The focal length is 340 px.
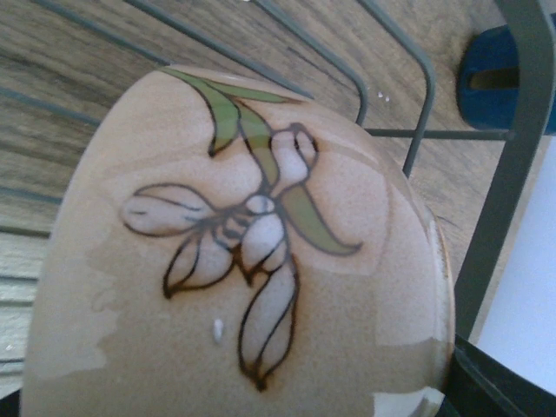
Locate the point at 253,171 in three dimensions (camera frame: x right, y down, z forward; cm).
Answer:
(-0.4, -0.6, 5.7)

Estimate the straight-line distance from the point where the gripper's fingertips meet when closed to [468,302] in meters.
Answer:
0.065

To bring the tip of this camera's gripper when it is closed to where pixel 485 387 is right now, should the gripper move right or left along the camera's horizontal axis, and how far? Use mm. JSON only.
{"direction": "right", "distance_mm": 34}

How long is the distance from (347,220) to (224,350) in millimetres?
29

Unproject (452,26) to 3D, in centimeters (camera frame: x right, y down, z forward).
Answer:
(13.7, -14.1, 26.0)

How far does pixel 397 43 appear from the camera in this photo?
229 mm

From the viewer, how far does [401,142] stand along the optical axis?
25.4 cm

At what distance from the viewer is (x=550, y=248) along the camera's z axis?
453mm

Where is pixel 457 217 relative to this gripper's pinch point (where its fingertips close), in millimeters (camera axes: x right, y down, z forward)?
(178, -25, 238)

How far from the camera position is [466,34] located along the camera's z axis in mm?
274

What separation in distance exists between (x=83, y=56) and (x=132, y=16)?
25mm

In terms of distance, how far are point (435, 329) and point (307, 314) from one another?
0.088 ft

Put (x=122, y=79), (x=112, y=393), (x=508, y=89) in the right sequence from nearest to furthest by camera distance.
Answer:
(x=112, y=393) < (x=122, y=79) < (x=508, y=89)

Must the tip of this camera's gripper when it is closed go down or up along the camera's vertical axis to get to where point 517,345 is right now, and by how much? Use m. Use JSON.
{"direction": "down", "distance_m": 0.151}

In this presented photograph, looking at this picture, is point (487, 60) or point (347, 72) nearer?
point (347, 72)

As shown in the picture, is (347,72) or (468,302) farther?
(347,72)

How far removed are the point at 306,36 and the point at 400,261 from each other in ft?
0.529

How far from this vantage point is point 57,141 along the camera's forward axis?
0.130 m

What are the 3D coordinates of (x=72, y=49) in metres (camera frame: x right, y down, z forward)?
(-0.077, -0.060, 0.126)

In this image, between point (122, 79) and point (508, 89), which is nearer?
point (122, 79)

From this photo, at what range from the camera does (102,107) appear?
136mm

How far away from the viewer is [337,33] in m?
0.197

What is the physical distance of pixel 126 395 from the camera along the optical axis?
4.4 cm

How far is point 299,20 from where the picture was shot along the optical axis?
0.592 ft

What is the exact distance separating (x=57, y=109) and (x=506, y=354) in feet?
1.878

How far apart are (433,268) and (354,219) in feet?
0.066

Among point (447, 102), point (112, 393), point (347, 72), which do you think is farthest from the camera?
point (447, 102)
